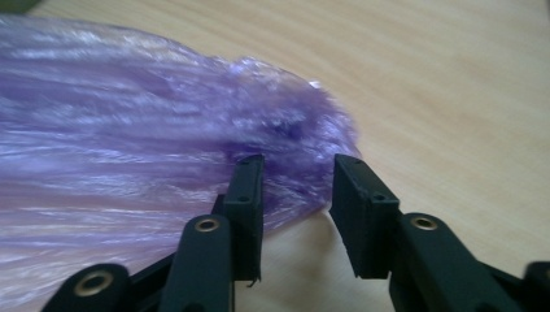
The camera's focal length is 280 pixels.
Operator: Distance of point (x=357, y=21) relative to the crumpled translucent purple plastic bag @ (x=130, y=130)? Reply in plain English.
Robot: Straight-line distance, the crumpled translucent purple plastic bag @ (x=130, y=130) to point (x=357, y=21): 0.167m.
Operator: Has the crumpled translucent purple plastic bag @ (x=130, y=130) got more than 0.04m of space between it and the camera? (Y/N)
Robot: Y
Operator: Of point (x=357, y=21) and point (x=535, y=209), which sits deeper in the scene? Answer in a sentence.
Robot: From the camera's viewpoint, the farther of point (x=357, y=21) and point (x=535, y=209) is point (x=357, y=21).
